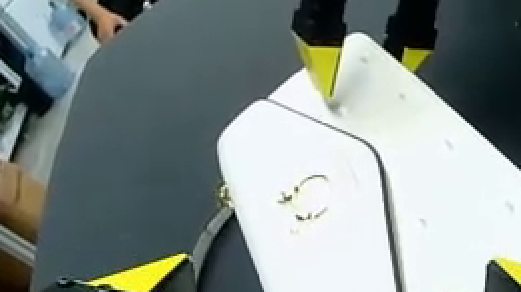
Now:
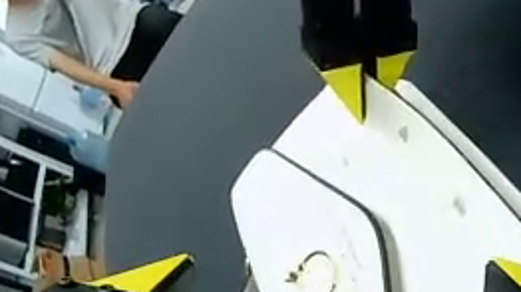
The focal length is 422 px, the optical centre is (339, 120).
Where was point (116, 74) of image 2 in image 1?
[104, 2]
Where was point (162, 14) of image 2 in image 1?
out of view
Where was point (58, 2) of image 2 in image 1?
out of view
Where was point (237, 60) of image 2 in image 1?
[251, 23]
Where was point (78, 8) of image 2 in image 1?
out of view
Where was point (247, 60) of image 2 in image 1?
[262, 26]
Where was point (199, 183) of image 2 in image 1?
[180, 120]
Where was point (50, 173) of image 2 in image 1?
out of view
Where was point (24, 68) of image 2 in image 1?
out of view
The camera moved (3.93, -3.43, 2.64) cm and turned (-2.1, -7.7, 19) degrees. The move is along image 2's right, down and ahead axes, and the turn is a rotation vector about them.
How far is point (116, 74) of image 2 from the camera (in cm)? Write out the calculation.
In image 1: (104, 2)
Lens distortion: too large to triangulate
Estimated depth: about 139.7 cm
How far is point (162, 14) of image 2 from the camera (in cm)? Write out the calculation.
In image 1: out of view, so can't triangulate
Estimated depth: about 141.5 cm
